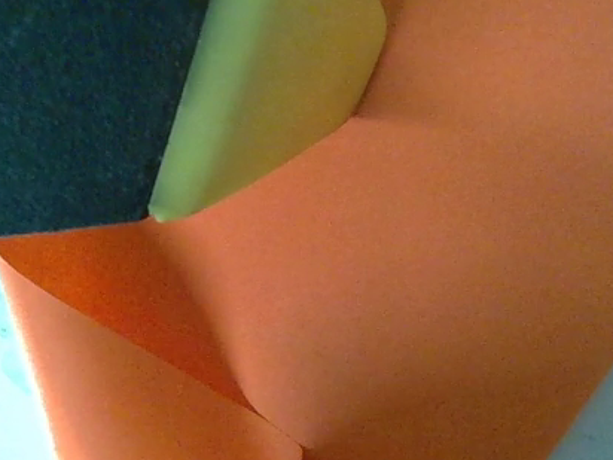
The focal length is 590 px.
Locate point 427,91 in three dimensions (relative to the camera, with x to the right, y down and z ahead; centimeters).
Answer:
(1.7, -1.9, 8.3)

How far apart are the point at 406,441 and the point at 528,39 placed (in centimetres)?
5.7

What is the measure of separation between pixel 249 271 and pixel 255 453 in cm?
3.0

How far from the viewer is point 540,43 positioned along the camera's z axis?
78 millimetres

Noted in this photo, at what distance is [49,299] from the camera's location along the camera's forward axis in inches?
4.01

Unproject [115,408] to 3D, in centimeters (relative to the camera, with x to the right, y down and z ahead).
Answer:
(-3.4, 3.1, 9.9)

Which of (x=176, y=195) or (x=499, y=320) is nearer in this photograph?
(x=176, y=195)

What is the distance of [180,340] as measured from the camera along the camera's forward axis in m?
0.099

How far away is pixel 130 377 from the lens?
0.099 metres

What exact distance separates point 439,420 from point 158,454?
0.048 metres

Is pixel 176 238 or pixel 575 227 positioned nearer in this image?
pixel 575 227

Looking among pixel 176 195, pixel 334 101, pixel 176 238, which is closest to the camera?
pixel 176 195

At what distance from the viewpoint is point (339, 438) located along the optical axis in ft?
0.292

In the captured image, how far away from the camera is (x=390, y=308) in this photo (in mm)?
86

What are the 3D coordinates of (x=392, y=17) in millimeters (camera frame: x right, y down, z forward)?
(12, -29, 85)

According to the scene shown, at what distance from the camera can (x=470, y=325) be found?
8.1 cm

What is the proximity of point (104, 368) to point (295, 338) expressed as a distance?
0.035 m

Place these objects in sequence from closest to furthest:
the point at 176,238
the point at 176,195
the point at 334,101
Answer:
the point at 176,195 → the point at 334,101 → the point at 176,238

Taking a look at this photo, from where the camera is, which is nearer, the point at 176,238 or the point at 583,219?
the point at 583,219

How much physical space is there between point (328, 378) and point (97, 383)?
42 millimetres

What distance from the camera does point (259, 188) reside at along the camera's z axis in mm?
94

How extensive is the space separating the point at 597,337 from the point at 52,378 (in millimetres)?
89

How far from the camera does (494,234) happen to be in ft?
0.263
